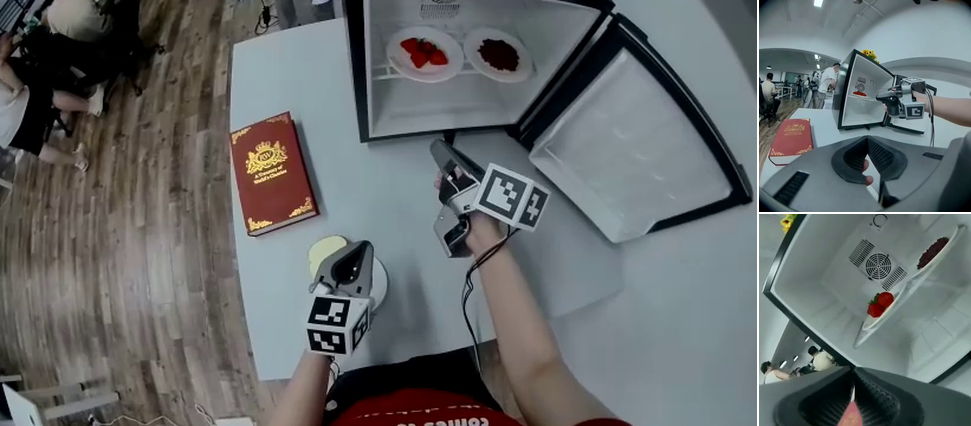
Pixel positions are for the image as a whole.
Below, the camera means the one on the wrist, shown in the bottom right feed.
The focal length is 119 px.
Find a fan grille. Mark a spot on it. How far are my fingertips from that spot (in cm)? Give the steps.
Where the fingertips would meet: pixel (846, 366), depth ≈ 10.7 cm
Fan grille: pixel (880, 264), depth ≈ 36.4 cm
Ahead = object depth − fingertip depth = 36.4 − 10.7 = 25.7 cm
Right of the fingertips ≈ 9.1 cm
Down from the fingertips ≈ -19.9 cm
Straight-line distance = √(ahead² + right² + down²) = √(25.7² + 9.1² + (-19.9)²) = 33.8 cm
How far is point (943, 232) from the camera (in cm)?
22.2
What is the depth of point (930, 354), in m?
0.271
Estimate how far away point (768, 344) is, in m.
3.291
